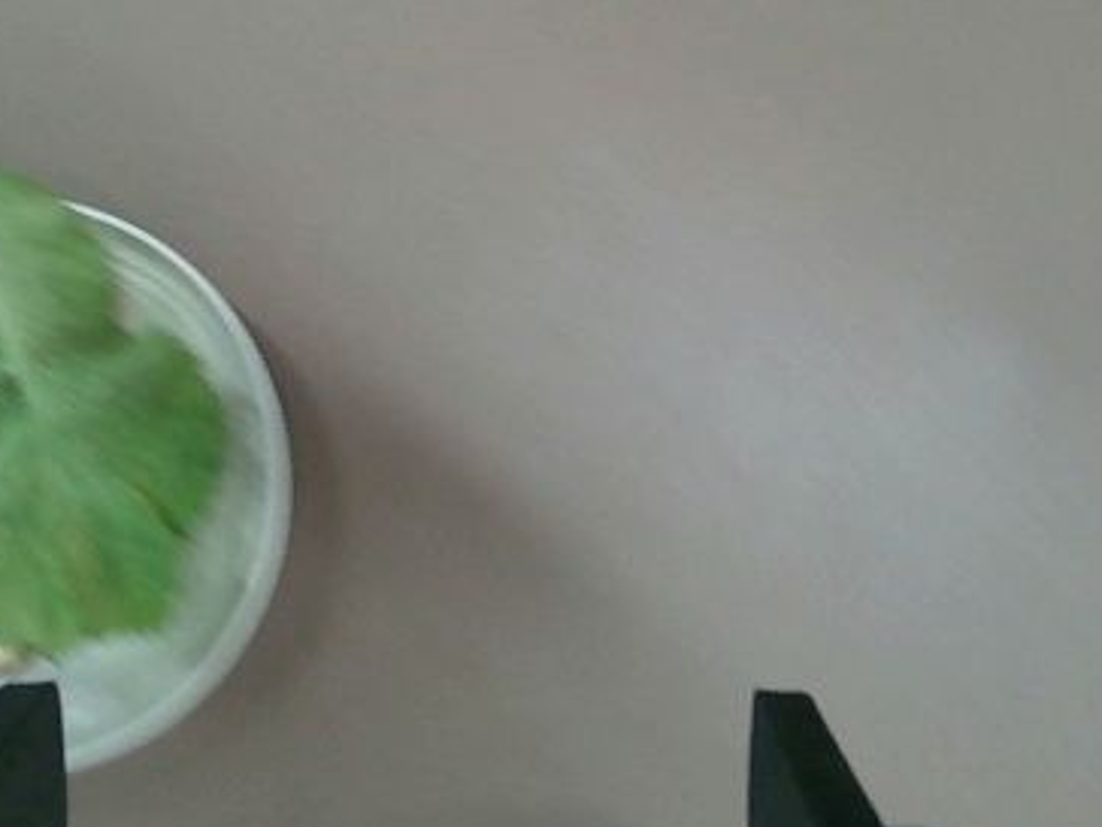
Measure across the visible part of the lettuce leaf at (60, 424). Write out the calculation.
Actual span ≈ 14.9 cm
Opposite edges: (36, 649), (83, 221)
Span in pixels = sqrt((83 - 36)^2 + (649 - 221)^2) = 431 px
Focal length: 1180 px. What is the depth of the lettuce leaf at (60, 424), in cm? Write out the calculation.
Depth = focal length * actual span / span in pixels = 1180 * 14.9 / 431 = 40.8 cm
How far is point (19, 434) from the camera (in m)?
0.391
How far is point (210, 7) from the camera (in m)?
0.440
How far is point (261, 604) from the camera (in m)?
0.402
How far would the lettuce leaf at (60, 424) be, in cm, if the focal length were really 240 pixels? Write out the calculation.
Depth = focal length * actual span / span in pixels = 240 * 14.9 / 431 = 8.3 cm
